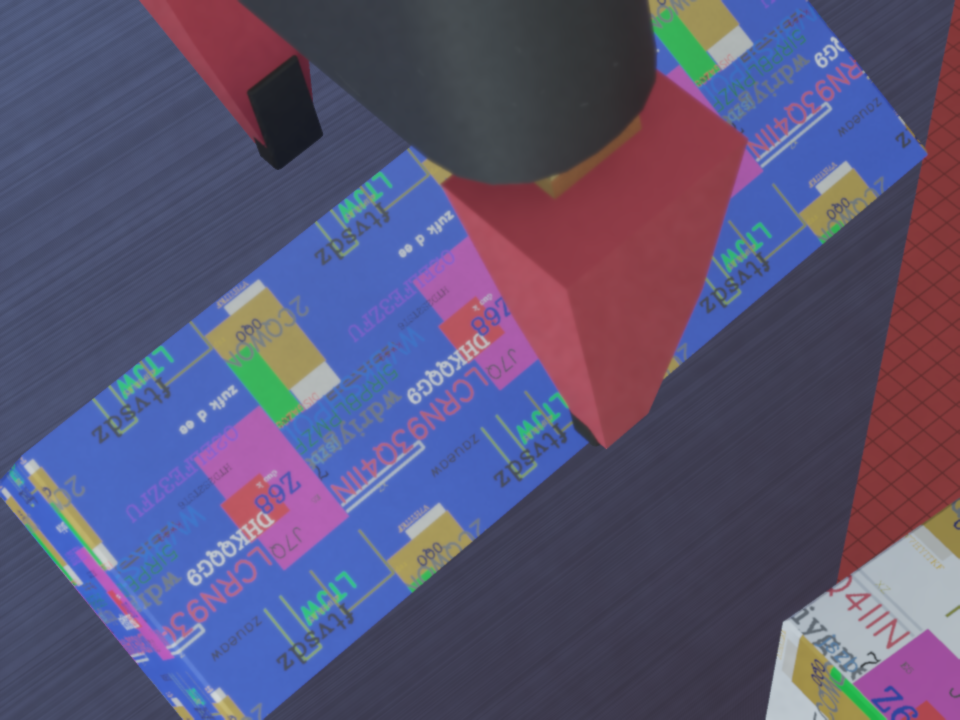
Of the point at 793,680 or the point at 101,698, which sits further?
the point at 101,698

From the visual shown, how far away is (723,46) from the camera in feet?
1.960

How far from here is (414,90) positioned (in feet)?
1.515

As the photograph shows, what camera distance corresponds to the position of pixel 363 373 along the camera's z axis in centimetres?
57.0

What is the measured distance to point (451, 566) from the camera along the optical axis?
4.236ft

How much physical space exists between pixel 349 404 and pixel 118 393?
0.149 ft

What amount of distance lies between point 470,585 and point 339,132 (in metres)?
0.365

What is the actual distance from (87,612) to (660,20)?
21.87 inches

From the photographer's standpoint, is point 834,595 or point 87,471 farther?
point 834,595

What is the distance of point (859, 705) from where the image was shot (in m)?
0.625

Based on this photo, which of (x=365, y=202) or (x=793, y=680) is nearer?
(x=365, y=202)

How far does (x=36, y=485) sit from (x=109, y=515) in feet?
0.052

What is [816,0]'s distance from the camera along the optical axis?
3.910ft

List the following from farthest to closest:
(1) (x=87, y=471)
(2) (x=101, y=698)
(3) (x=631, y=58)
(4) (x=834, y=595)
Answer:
(2) (x=101, y=698), (4) (x=834, y=595), (1) (x=87, y=471), (3) (x=631, y=58)

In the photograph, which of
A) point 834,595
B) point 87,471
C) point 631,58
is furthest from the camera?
point 834,595

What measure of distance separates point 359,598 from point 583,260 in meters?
0.117

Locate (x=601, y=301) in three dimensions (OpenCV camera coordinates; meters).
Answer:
(0.021, -0.010, 0.489)

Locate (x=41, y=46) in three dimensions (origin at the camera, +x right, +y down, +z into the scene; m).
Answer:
(-0.131, -0.093, 0.862)

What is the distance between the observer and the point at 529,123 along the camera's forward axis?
46.0cm

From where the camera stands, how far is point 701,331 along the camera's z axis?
1.930 ft

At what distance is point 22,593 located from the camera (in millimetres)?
1050

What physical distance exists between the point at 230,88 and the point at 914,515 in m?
1.381

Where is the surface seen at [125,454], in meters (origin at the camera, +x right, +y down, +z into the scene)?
(-0.068, 0.018, 0.557)
